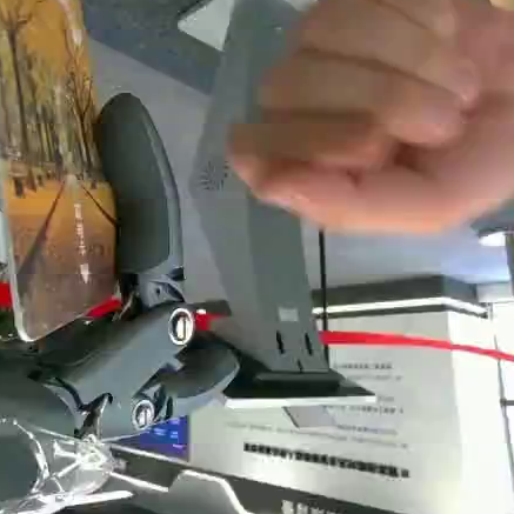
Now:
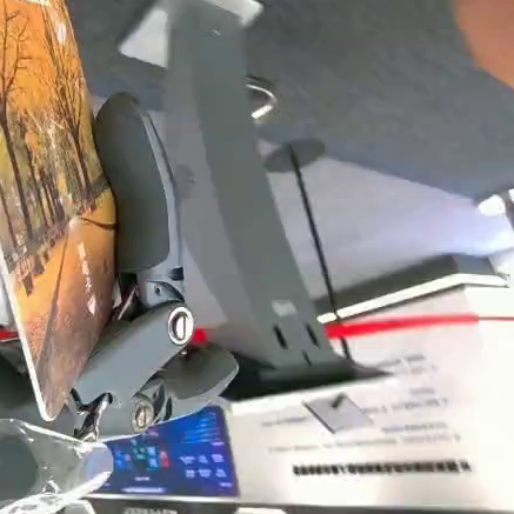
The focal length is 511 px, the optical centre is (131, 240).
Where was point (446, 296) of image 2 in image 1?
[426, 314]
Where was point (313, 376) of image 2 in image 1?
[300, 382]
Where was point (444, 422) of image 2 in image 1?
[395, 430]
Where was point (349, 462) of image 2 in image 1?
[298, 449]
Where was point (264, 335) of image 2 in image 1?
[265, 339]
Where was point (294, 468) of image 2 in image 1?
[245, 445]
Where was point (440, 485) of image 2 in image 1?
[377, 486]
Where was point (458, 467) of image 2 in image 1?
[398, 473]
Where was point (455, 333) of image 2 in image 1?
[427, 351]
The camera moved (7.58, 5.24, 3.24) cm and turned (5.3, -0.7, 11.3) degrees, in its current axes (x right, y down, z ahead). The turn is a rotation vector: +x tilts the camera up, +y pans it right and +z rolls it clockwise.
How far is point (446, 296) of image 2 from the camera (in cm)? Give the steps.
In image 1: (426, 314)
Lens distortion: small
With the camera's turn undone = (426, 314) rotated by (-5.3, 0.7, -11.3) degrees = (452, 302)
Disparity in x = 452 - 446 = 6 px, too small to triangulate
Depth by eye ~ 441.5 cm
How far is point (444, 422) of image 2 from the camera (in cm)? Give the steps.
In image 1: (395, 430)
Lens distortion: small
With the camera's turn undone = (395, 430) rotated by (-5.3, 0.7, -11.3) degrees = (451, 428)
Disparity in x = 451 - 444 = 7 px, too small to triangulate
Depth by eye ~ 416.5 cm
